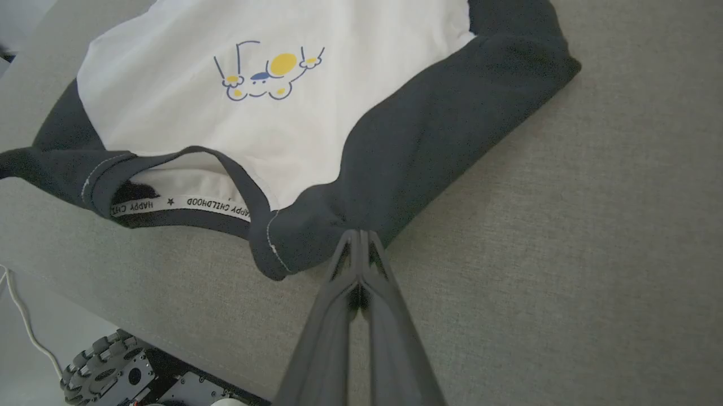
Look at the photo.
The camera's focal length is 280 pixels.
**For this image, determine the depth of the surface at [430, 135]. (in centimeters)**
Its depth is about 16.3cm.

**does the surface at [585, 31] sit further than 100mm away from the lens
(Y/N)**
Y.

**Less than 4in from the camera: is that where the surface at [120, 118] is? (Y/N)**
N.

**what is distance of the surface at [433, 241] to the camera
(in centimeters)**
Approximately 17.2cm.

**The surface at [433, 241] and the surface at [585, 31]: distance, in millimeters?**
Best guess: 193mm.

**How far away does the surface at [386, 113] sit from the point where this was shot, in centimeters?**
It's 16.3cm away.

